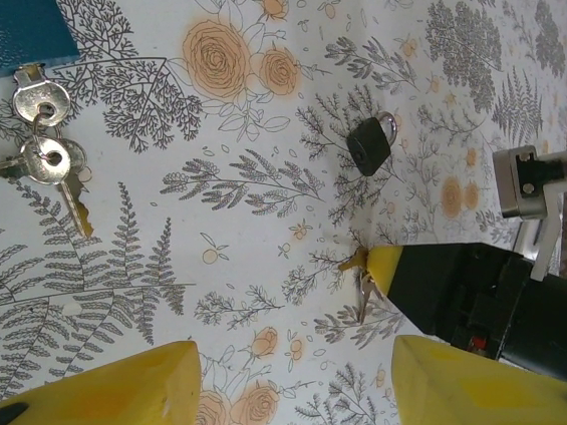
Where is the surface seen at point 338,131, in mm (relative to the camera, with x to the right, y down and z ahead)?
(38, -55, 266)

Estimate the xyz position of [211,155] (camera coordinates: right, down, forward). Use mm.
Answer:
(-38, -30, 206)

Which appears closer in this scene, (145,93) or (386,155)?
(145,93)

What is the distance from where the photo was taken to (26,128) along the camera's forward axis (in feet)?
0.507

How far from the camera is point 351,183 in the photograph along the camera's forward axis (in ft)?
0.909

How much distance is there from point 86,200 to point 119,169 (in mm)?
20

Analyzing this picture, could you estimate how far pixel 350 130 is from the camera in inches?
10.81

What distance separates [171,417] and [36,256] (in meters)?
0.118

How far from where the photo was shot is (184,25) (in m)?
0.194

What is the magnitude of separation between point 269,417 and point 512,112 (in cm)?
42.9

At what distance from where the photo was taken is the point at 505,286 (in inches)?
7.60

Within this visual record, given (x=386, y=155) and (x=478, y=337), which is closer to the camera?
(x=478, y=337)

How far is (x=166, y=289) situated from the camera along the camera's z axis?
0.193m

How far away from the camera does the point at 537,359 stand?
19.8 cm

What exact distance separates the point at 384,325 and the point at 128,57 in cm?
25.4

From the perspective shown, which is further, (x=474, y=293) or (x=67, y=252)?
(x=474, y=293)

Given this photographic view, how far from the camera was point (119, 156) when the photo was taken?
0.581 feet
